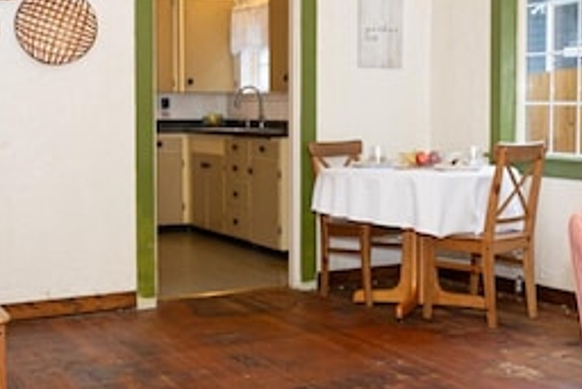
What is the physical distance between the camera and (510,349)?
4.46 m

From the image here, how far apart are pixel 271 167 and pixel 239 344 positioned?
2.61m

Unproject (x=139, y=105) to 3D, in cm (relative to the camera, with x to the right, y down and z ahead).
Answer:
(-88, -53, 573)

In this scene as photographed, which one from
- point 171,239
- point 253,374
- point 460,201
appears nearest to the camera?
point 253,374

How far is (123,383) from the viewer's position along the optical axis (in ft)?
13.6

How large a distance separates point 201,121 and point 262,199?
7.26 feet

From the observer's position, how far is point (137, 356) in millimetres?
4602

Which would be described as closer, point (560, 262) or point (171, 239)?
point (560, 262)

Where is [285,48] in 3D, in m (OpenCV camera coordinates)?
(-0.03, -1.05, 6.81)

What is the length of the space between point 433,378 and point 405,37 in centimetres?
309

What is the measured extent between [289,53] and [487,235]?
79.9 inches

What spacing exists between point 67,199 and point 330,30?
1983 mm

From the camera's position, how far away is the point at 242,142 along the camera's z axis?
7714 millimetres

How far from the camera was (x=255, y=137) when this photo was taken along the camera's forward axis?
7.43 meters

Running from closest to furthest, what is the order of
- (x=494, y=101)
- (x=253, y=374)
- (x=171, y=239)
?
(x=253, y=374), (x=494, y=101), (x=171, y=239)

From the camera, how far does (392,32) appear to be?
6.41 metres

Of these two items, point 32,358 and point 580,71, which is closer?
point 32,358

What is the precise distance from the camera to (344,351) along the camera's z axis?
4527mm

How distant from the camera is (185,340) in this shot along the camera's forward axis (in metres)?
4.89

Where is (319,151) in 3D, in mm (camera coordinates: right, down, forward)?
(185, -273, 5936)

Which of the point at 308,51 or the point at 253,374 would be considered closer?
the point at 253,374

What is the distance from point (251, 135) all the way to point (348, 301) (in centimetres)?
220

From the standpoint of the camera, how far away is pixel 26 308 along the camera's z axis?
18.1 ft
